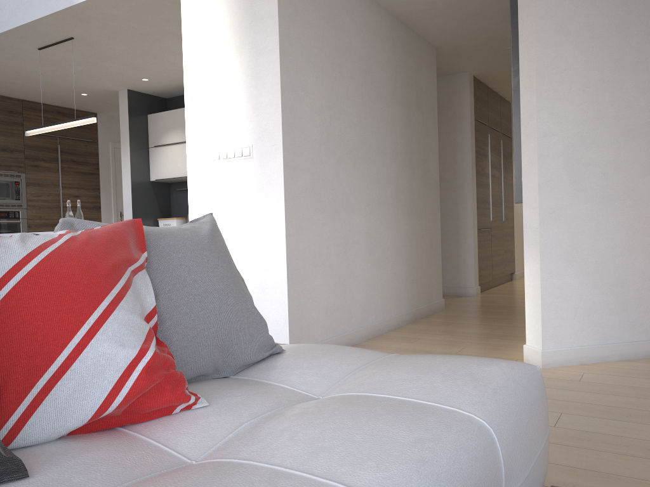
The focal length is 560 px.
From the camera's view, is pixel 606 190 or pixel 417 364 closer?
pixel 417 364

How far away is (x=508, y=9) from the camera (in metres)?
4.47

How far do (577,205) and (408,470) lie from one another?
8.66 feet

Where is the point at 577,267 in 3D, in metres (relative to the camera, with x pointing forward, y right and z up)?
(3.12, 1.40, -0.14)

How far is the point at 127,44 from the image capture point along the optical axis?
4987 mm

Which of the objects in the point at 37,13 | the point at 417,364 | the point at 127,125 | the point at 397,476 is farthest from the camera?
the point at 127,125

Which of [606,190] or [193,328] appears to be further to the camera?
[606,190]

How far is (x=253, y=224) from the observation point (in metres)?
3.32

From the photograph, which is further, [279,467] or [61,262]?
[61,262]

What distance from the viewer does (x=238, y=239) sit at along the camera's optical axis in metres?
3.38

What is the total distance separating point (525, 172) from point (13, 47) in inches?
177

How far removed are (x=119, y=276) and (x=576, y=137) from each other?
108 inches

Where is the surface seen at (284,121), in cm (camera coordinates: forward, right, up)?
(321, -23, 70)

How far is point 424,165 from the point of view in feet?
16.5

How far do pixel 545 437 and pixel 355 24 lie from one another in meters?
3.27

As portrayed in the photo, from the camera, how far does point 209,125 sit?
3.47 m

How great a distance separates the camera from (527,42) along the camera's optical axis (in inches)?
122

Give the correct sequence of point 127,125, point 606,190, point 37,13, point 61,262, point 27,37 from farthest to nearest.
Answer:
point 127,125 → point 27,37 → point 37,13 → point 606,190 → point 61,262

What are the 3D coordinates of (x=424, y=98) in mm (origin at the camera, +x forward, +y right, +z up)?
(5068, 894, 1306)

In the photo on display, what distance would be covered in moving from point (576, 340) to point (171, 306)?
2553 millimetres

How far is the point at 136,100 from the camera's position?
21.7ft

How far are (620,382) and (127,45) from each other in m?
4.64

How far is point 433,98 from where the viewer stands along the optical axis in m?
5.28
